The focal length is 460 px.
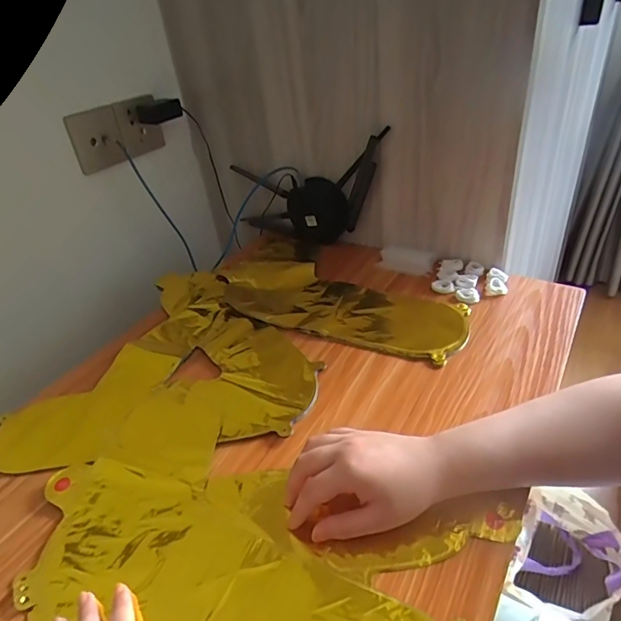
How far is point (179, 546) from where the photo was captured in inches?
15.79

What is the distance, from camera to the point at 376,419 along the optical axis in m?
0.502

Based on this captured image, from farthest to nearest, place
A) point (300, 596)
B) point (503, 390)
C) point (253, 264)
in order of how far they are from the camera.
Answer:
point (253, 264)
point (503, 390)
point (300, 596)

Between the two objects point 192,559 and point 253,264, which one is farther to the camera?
point 253,264

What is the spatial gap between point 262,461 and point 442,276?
1.278 feet

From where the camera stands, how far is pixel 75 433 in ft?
1.692

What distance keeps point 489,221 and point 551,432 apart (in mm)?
386

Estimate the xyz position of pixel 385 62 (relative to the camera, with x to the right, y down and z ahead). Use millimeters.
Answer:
(102, -338, 624)

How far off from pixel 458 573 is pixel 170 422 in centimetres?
32.3

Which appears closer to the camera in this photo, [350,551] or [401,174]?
[350,551]

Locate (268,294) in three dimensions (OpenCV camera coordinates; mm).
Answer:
(-65, -25, 705)

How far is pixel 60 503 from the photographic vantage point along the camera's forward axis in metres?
0.447

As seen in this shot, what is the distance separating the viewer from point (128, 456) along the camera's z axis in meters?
0.479

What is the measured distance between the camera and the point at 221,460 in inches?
18.54

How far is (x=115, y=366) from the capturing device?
60.4 cm

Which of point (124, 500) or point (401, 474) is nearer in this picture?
point (401, 474)

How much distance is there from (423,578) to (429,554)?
2.0 centimetres

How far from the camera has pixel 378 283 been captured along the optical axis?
702mm

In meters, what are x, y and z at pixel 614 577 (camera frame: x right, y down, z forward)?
(0.529, 0.466, 0.798)

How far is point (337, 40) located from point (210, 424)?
54.5 cm

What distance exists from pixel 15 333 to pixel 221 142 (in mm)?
484

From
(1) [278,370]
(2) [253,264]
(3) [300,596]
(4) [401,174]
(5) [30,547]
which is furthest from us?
(2) [253,264]

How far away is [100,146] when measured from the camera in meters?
0.731
